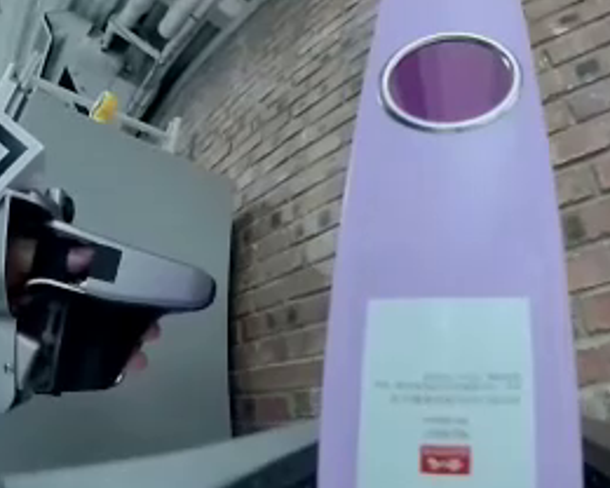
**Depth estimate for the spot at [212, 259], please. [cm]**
82.5 centimeters

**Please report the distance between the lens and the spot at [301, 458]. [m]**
0.081 meters

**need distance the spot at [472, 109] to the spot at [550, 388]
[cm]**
7.8 centimeters

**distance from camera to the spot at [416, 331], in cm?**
7.5 centimeters

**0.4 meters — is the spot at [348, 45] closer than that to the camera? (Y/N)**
N

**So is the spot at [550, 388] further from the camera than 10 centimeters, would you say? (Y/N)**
N

